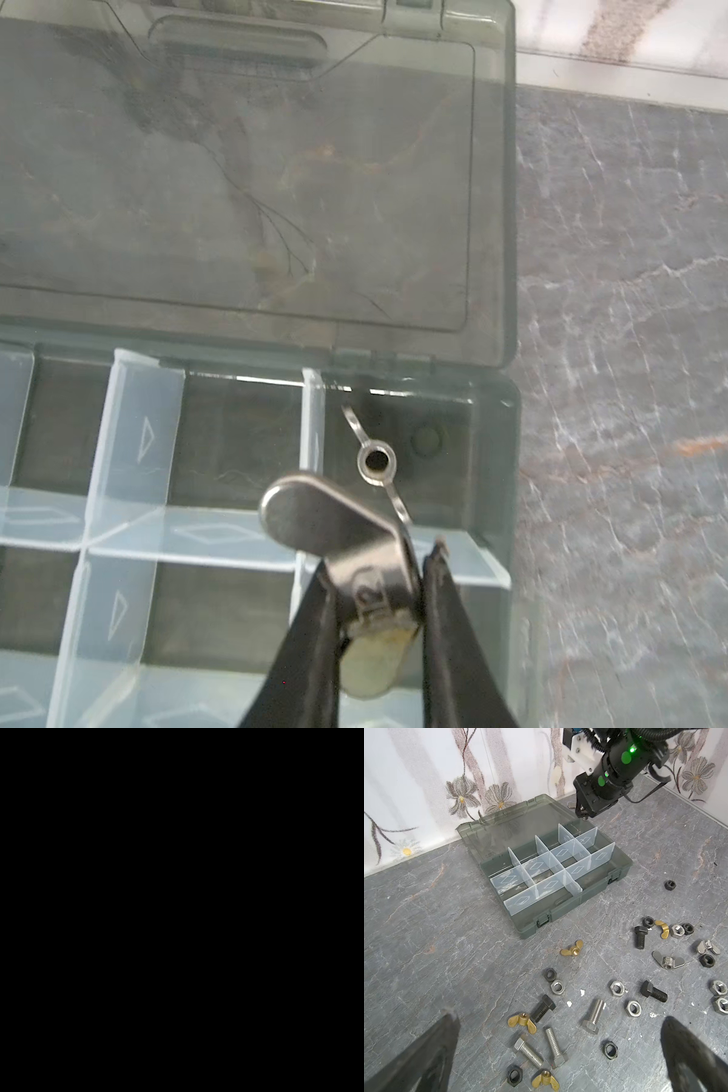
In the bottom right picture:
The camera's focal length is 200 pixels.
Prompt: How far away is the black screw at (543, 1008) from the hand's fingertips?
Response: 10.6 inches

